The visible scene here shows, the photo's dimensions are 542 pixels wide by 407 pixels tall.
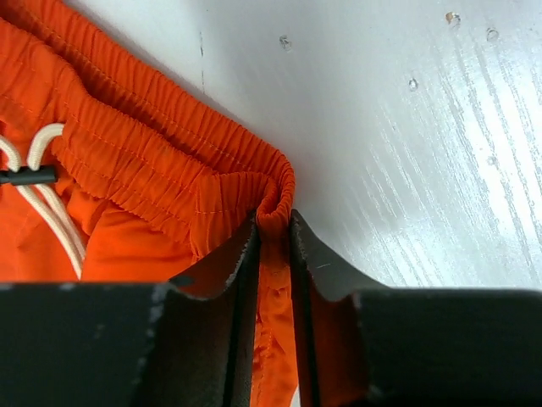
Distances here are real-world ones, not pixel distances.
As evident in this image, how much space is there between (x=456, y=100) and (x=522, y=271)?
0.07 metres

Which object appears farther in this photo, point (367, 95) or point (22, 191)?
point (22, 191)

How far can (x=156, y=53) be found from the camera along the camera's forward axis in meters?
0.14

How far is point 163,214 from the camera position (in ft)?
0.51

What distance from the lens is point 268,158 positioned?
0.455ft

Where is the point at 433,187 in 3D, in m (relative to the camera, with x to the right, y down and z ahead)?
(0.061, -0.007, 0.128)

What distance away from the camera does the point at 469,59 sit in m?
0.11

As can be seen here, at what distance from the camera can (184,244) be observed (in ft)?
0.53

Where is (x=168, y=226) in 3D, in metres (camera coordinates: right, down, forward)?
(-0.051, 0.010, 0.158)

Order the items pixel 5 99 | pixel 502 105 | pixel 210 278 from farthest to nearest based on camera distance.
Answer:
1. pixel 5 99
2. pixel 502 105
3. pixel 210 278

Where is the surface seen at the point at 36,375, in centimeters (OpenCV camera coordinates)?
(-2.3, 1.6, 3.1)

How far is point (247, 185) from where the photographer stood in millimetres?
139

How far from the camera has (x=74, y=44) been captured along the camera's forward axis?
5.71 inches

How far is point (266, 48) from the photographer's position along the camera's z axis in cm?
12.9

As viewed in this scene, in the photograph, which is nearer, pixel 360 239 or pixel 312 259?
pixel 312 259

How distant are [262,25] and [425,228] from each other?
0.10 m

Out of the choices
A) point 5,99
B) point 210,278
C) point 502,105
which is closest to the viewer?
point 210,278

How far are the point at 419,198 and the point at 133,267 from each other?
5.43 inches

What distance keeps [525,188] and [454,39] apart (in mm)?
59

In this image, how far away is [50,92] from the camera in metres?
0.15

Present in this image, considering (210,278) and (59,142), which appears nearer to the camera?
(210,278)

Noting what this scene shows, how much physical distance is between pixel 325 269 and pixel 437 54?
0.289ft

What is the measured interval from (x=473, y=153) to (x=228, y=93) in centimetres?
9.8
